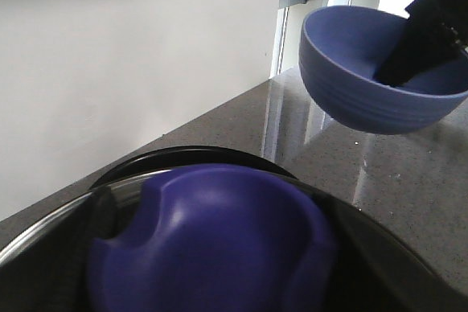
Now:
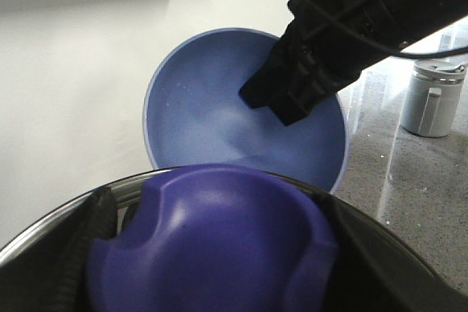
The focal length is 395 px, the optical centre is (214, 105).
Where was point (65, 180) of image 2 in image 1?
[25, 167]
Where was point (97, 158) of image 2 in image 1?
[61, 144]
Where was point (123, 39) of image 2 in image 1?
[87, 18]
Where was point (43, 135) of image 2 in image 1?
out of view
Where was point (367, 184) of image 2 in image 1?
[340, 171]
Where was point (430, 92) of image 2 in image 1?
hidden
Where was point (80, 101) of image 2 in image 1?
[40, 84]
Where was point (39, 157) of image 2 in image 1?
out of view
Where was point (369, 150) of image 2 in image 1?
[344, 137]
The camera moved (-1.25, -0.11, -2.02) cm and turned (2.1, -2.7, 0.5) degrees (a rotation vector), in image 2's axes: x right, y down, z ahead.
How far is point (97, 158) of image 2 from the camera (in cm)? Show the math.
Match in image 1: (61, 144)
Lens distortion: small
With the camera's turn undone = (61, 144) rotated by (-2.1, 2.7, -0.5) degrees = (82, 159)
Parallax in x = 82 − 97 = -15 px
Pixels from centre = 82 − 214 = -132 px
Depth = (focal length × move right − pixels from centre × move ahead) ÷ parallax = (395 × (-1.25) − (-132) × (-2.02)) ÷ (-15) = (-493.75 − 266.64) ÷ (-15) = -760.39 ÷ (-15) = 50.7 cm
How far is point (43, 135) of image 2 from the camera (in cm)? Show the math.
Match in image 1: out of view, so can't triangulate
Estimated depth ≈ 43.5 cm
